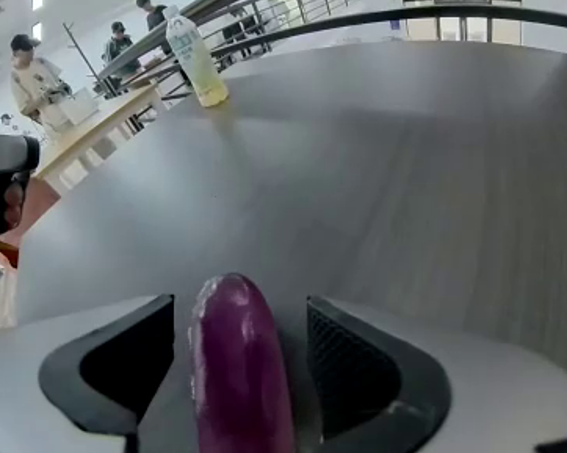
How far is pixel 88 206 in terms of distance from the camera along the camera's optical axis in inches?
13.34

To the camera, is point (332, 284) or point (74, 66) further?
point (74, 66)

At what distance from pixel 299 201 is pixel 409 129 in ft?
0.479

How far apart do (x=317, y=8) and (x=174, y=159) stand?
576.0 cm

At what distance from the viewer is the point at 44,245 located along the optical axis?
0.303 m

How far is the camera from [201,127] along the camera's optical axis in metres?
0.395

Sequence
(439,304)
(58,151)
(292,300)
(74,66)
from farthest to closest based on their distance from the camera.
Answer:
(74,66) → (58,151) → (292,300) → (439,304)

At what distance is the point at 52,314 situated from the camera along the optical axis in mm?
198

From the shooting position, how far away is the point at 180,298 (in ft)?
0.595

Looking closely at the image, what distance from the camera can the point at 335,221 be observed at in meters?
0.190

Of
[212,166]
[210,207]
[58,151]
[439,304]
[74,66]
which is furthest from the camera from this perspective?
[74,66]

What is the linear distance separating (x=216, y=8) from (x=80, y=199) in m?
0.836

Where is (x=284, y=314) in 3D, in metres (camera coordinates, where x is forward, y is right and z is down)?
(0.156, 0.001, 0.058)

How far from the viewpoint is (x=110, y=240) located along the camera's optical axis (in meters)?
0.257

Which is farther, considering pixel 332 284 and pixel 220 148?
pixel 220 148

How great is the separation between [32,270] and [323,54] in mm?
745

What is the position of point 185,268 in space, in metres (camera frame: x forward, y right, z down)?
(0.200, -0.086, 0.040)

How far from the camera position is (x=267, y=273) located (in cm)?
17.8

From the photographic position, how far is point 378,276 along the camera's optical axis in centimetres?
15.4

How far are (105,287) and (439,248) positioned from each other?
300mm

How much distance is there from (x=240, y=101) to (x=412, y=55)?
0.343 meters

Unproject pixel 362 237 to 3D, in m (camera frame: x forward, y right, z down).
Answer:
(0.175, 0.058, 0.009)

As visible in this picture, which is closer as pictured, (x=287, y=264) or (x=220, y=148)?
(x=287, y=264)
